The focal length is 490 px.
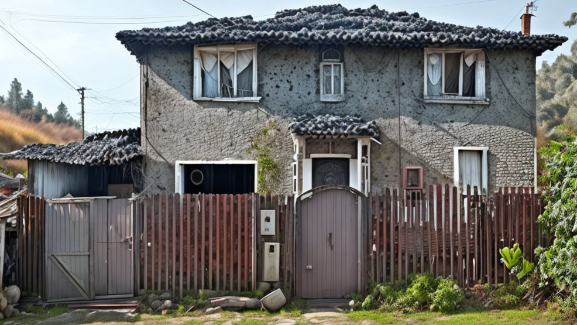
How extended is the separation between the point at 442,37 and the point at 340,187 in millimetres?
6281

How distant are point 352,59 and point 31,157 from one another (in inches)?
344

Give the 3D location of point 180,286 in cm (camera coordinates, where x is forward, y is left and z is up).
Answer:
(850, 187, -214)

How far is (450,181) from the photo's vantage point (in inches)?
516

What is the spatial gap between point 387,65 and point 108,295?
347 inches

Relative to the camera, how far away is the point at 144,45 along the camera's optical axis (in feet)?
42.0

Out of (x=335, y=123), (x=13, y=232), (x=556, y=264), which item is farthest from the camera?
(x=335, y=123)

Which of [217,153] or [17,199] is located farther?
[217,153]

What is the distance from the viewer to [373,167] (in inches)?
505

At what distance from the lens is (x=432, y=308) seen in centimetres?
784

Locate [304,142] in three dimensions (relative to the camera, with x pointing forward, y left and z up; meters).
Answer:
(12.27, -0.40, 0.50)

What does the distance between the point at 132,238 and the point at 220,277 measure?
5.47 ft

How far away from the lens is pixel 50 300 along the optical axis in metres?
8.53

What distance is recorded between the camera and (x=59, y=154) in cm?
1291

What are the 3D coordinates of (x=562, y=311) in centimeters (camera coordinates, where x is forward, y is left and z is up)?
(747, -418, -227)

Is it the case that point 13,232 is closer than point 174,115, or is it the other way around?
point 13,232

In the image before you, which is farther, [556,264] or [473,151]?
[473,151]

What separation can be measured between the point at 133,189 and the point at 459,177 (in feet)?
29.0

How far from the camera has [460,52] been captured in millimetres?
13290

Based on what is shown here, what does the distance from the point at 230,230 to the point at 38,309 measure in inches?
135

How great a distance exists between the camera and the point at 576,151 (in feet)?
24.7

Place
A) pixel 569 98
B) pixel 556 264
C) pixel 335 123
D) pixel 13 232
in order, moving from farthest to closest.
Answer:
pixel 569 98, pixel 335 123, pixel 13 232, pixel 556 264

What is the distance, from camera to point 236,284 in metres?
8.62
